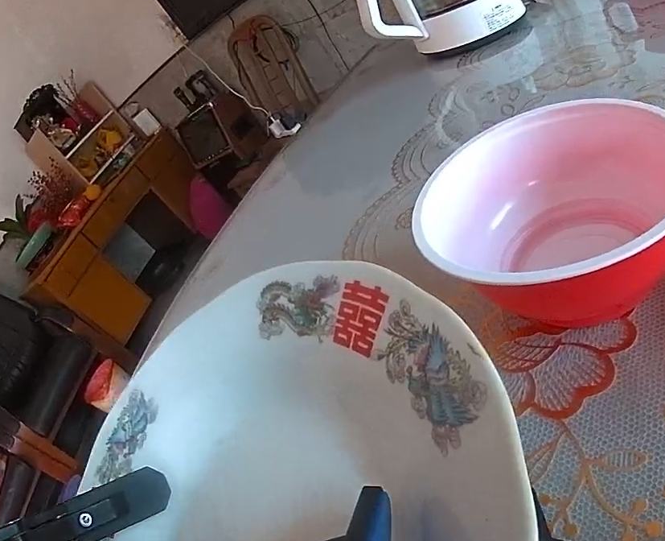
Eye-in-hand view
From where the picture was taken, the surface at (389, 134) is about 427 millimeters away.
The Euclidean distance from the surface at (307, 173) to the surface at (389, 134) measures 89 millimeters.
Along the camera's viewing axis, the surface at (307, 173) is 471 millimeters out.
The distance separating the surface at (292, 344) and the surface at (206, 215) is roughly 2709 millimeters.
Between the surface at (292, 344) and the surface at (109, 218), the object deeper in the scene is the surface at (109, 218).
